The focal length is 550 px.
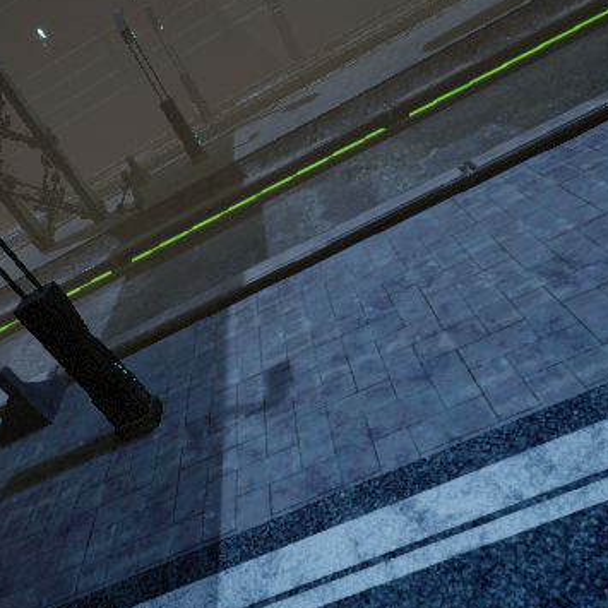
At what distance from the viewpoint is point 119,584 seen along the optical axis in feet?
19.1

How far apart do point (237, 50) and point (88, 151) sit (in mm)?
10462

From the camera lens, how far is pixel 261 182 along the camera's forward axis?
56.2ft

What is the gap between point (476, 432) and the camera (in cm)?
535

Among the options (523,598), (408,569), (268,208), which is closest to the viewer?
(523,598)

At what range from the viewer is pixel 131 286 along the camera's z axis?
16827mm

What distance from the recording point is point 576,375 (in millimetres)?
5366

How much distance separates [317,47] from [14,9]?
15927 mm

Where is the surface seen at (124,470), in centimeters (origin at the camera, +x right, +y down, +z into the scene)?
(-250, 231, 746)

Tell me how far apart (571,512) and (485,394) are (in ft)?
5.03

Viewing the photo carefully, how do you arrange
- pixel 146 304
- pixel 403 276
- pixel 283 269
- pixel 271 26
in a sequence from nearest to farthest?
pixel 403 276 → pixel 283 269 → pixel 146 304 → pixel 271 26

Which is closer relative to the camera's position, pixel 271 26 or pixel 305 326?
pixel 305 326

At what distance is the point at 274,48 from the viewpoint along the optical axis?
3065 centimetres

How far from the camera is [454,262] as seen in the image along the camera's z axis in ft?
25.7

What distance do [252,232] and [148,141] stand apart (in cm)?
1994

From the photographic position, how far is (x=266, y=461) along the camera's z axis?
20.8 ft

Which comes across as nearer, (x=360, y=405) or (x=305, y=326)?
(x=360, y=405)

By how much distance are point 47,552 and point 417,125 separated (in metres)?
14.4

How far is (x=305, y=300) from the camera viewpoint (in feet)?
29.3

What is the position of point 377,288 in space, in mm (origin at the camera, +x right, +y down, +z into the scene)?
(1086, -221, 8225)

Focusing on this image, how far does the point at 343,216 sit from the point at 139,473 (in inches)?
332

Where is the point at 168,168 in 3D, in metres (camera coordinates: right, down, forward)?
(-5.74, -5.68, 23.09)

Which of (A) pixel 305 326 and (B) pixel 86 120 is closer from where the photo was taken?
(A) pixel 305 326
